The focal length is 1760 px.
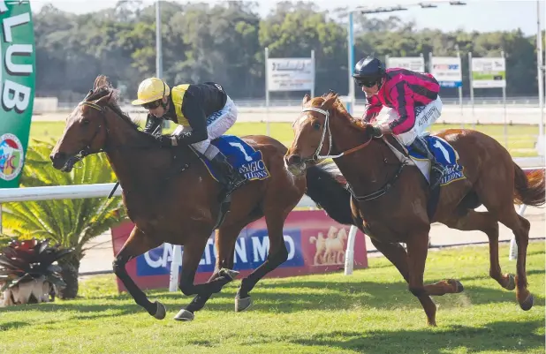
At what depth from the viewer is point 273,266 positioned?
13570 millimetres

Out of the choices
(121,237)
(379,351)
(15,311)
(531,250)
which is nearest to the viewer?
(379,351)

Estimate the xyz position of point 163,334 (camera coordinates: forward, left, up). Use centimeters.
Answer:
(1182, 74, -106)

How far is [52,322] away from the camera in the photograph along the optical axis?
12859 mm

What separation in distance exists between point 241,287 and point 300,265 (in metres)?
5.64

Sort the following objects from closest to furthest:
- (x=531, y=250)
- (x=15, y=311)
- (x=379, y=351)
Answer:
1. (x=379, y=351)
2. (x=15, y=311)
3. (x=531, y=250)

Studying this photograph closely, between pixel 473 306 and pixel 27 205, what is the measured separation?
5.17 meters

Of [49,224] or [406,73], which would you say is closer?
[406,73]

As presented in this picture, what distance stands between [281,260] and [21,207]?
4.51 m

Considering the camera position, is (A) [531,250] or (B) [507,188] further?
(A) [531,250]

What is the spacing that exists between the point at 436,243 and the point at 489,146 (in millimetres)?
10322

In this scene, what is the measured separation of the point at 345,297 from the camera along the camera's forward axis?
15.0m

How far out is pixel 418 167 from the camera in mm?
12586

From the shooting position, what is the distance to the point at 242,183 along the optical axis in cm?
1277

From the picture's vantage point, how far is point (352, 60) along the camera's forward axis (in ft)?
138

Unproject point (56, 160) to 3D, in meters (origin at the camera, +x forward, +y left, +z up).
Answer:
(10.91, 1.34, 0.10)

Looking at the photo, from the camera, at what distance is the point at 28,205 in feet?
57.0

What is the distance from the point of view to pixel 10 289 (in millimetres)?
15164

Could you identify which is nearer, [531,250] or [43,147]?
[43,147]

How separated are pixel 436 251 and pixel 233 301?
28.0ft

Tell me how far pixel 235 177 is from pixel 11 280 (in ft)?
11.2

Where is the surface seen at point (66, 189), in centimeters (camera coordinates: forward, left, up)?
(1482, 174, -10)

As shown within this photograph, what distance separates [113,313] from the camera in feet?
44.4
